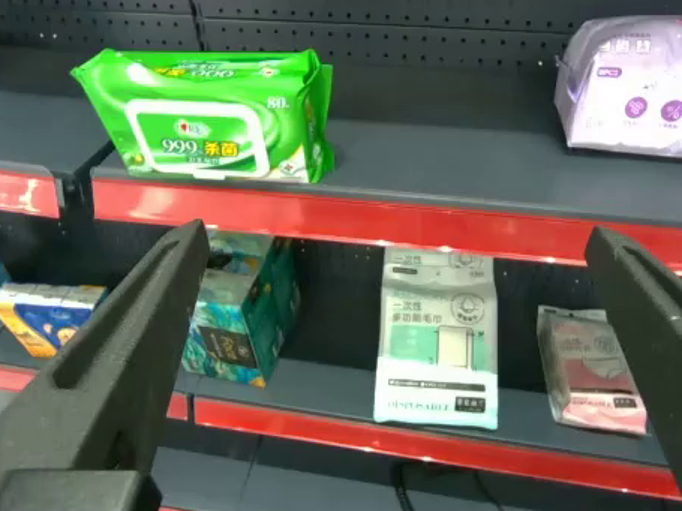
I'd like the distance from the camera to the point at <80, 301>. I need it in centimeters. 81.1 cm.
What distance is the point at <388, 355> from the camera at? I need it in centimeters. 73.0 cm.
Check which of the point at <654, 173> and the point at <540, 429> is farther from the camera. The point at <540, 429>.
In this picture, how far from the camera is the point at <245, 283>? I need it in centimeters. 69.8 cm.
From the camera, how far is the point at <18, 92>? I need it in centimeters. 65.3 cm.
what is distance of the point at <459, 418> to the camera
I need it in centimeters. 69.0 cm.
